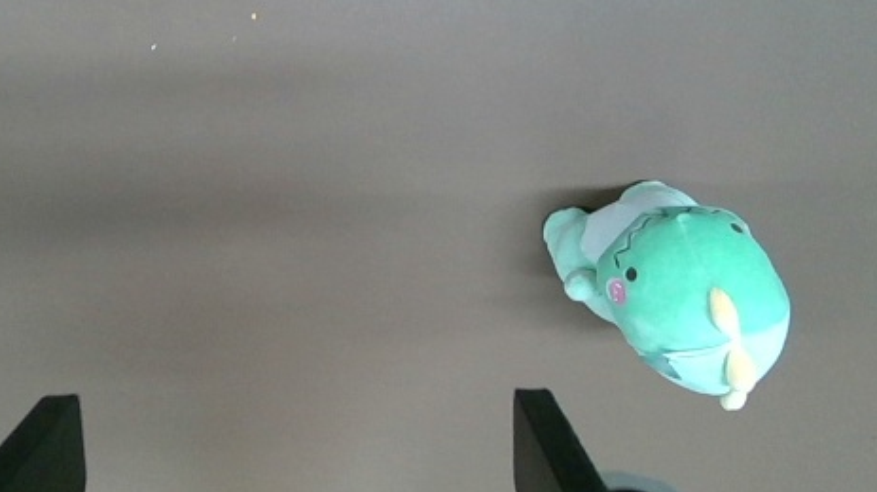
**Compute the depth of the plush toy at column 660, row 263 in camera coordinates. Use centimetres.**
Roughly 43 cm from the viewpoint.

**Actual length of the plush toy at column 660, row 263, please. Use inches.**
I make the plush toy at column 660, row 263 about 6 in.

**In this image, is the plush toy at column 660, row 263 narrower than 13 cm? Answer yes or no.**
yes

